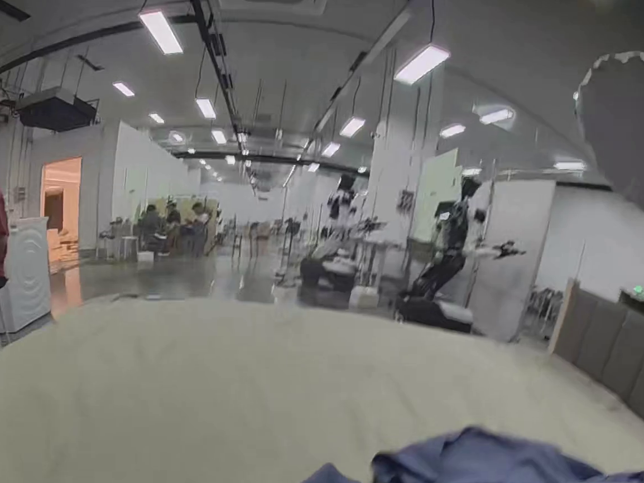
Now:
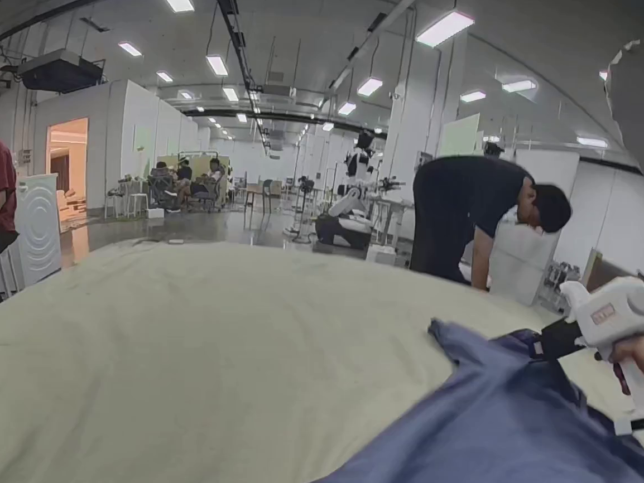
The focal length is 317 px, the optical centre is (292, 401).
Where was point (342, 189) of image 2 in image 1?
[326, 232]
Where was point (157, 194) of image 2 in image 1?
[147, 237]
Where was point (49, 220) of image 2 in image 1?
[39, 264]
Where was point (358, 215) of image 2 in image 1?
[342, 256]
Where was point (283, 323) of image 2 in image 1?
[244, 393]
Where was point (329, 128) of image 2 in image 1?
[315, 168]
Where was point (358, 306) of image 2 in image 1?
[323, 368]
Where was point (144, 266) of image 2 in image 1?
[120, 326]
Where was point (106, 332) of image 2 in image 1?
[77, 404]
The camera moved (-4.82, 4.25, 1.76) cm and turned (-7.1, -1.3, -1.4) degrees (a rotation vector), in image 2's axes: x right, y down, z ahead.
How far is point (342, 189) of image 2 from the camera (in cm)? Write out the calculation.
Match in image 1: (326, 232)
Lens distortion: too large to triangulate
Estimated depth ≈ 345.3 cm
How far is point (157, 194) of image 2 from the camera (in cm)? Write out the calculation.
Match in image 1: (147, 237)
Lens distortion: too large to triangulate
Estimated depth ≈ 496.4 cm
